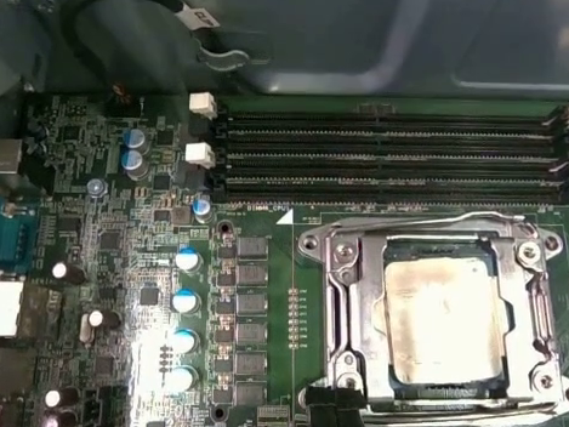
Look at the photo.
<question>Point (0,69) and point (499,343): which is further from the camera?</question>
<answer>point (499,343)</answer>
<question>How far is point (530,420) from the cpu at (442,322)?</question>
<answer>4.8 cm</answer>
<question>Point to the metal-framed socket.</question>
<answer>(336,291)</answer>
